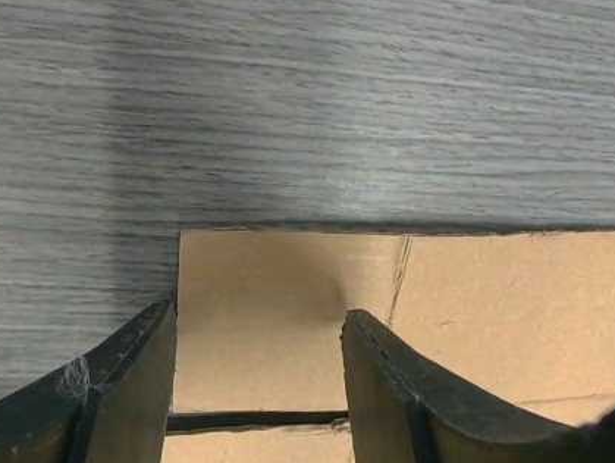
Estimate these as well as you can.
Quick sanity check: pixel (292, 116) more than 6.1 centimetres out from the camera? Yes.
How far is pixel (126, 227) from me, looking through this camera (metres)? 0.137 metres.
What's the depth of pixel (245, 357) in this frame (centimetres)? 15.9 centimetres.
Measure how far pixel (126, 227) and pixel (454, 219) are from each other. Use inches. 3.5 inches.
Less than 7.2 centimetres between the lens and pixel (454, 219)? No.
